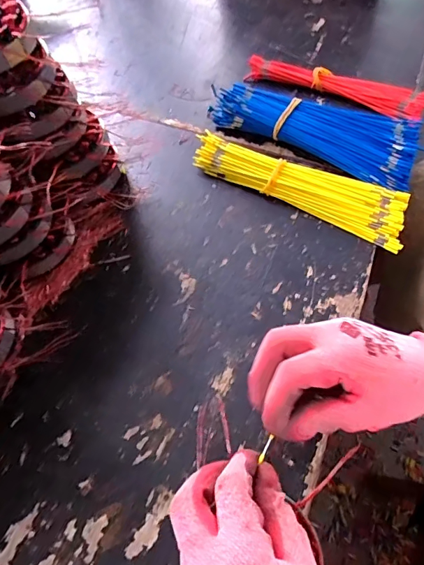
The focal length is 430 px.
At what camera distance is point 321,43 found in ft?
1.95

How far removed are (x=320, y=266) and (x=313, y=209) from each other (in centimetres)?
6.8

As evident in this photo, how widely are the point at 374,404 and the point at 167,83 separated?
1.625 ft

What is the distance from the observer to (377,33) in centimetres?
60.6

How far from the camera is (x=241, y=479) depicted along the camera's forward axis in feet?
0.83

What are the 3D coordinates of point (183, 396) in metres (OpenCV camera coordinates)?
(-0.018, 0.092, 0.370)

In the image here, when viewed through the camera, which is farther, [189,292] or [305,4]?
[305,4]

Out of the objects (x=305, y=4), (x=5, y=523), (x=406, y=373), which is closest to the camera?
(x=406, y=373)

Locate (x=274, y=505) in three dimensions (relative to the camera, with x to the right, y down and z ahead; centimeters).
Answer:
(4.1, 13.3, 26.4)

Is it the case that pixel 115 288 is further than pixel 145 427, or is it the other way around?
pixel 115 288

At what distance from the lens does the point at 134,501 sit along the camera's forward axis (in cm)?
34.0

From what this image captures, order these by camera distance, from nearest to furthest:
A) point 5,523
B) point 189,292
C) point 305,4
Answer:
point 5,523
point 189,292
point 305,4

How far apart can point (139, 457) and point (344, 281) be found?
0.23 metres

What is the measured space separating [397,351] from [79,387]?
0.858ft

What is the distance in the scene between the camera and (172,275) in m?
0.43

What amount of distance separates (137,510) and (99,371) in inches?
4.48

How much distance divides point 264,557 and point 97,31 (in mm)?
691

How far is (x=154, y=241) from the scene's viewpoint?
17.89 inches

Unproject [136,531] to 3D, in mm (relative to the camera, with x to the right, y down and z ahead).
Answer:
(-47, 174, 328)

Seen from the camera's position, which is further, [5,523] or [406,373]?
[5,523]

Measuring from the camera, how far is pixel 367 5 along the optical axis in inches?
25.59

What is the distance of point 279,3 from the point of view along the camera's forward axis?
2.173 feet

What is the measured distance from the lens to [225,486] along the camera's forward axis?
25.1 cm
